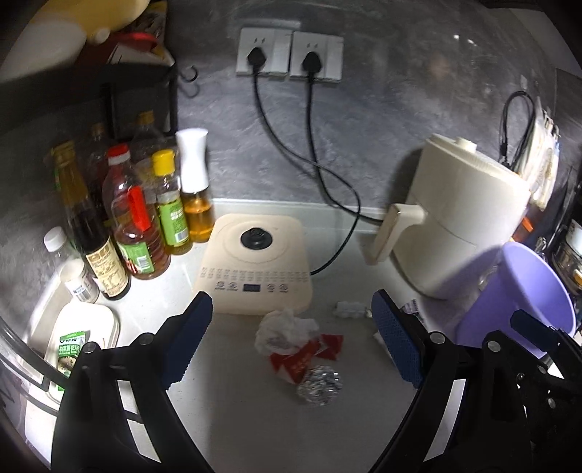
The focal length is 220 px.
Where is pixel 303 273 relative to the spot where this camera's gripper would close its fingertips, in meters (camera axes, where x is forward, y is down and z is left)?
(0.208, 0.025, -0.021)

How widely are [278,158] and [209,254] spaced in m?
0.216

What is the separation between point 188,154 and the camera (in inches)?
12.46

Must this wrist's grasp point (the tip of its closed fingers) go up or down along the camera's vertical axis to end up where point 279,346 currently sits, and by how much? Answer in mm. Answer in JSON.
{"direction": "down", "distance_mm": 96}

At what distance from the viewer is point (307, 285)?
12.57 inches

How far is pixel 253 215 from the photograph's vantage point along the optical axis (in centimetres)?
44.9

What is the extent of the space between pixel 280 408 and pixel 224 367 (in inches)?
3.31

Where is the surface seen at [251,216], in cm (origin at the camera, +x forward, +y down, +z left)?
(44.8, -3.5, 7.8)

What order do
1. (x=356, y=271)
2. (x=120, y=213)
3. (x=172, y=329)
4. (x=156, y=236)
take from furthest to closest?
(x=356, y=271) → (x=156, y=236) → (x=120, y=213) → (x=172, y=329)

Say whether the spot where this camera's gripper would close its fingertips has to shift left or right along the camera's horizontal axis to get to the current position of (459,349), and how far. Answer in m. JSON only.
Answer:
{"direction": "right", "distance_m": 0.064}

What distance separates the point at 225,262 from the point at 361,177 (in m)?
0.313

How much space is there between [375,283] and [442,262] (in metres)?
0.125

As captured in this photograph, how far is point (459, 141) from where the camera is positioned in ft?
0.825

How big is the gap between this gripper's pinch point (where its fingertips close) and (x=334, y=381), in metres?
0.152

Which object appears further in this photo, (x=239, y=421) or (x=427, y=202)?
(x=427, y=202)

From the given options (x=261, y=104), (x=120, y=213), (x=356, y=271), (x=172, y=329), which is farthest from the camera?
(x=356, y=271)

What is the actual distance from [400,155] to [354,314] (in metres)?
0.331

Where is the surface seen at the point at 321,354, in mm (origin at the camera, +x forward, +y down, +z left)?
(256, 156, -40)

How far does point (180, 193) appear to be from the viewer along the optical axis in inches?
13.75

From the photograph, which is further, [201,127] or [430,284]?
[201,127]

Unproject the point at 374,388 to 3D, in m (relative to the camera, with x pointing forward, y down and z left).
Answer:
(0.217, 0.194, -0.105)

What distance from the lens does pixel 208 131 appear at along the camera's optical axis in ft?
1.194

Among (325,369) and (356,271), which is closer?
(325,369)

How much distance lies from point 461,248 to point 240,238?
1.200 ft

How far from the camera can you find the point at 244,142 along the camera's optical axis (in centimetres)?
38.4

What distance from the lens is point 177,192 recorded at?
0.328 metres

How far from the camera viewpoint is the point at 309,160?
0.383 m
